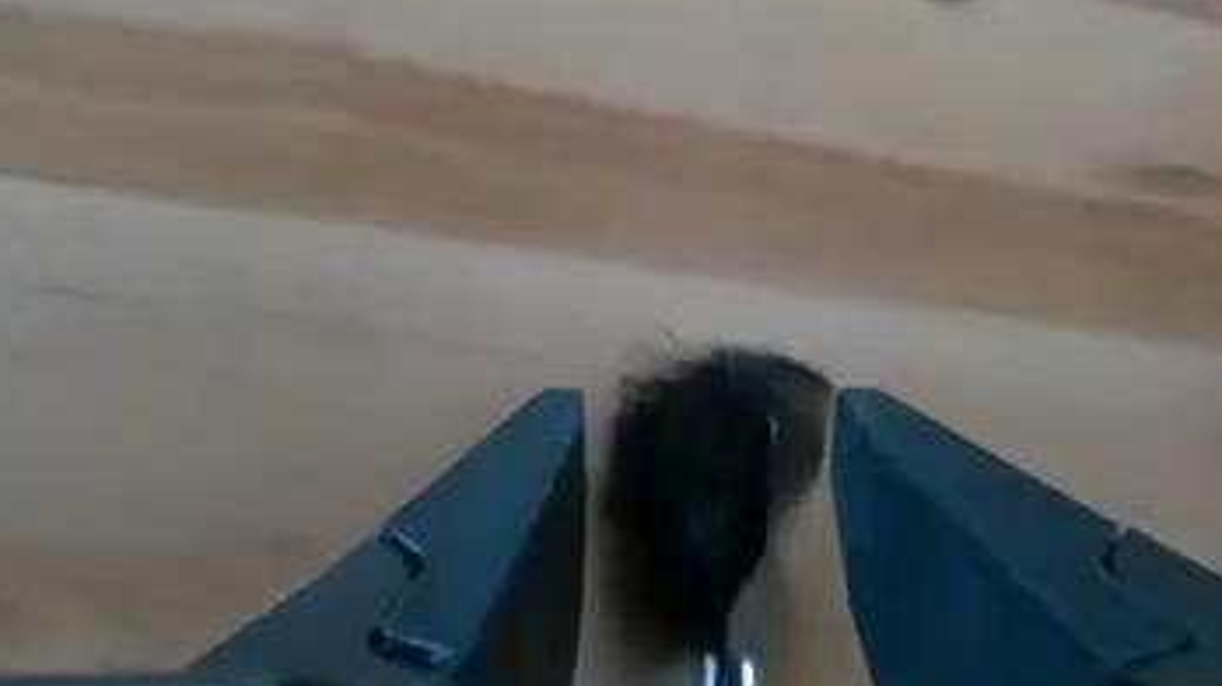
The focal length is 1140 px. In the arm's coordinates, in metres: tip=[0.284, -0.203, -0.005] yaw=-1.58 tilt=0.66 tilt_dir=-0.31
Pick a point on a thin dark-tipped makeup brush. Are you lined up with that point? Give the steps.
Thin dark-tipped makeup brush: pixel (712, 484)
Where the gripper would land if lowered vertically: (688, 445)
Gap right in the image ≈ 0.003 m
Gap up in the image ≈ -0.004 m
Image right, in the arm's axes = (cos(yaw), sin(yaw)) = (cos(-1.58), sin(-1.58)) = (-0.009, -1.000)
Image up, in the arm's axes = (-sin(yaw), cos(yaw)) = (1.000, -0.009)
Move = gap right × image right + gap up × image up = 0.003 × (-0.009, -1.000) + (-0.004) × (1.000, -0.009) = (-0.004, -0.003) m
New position = tip + move = (0.284, -0.203) + (-0.004, -0.003) = (0.280, -0.206) m
Distance to move = √((-0.004)² + (-0.003)²) = 0.005 m
Lined up (within 0.02 m)? 0.005 < 0.02, so yes
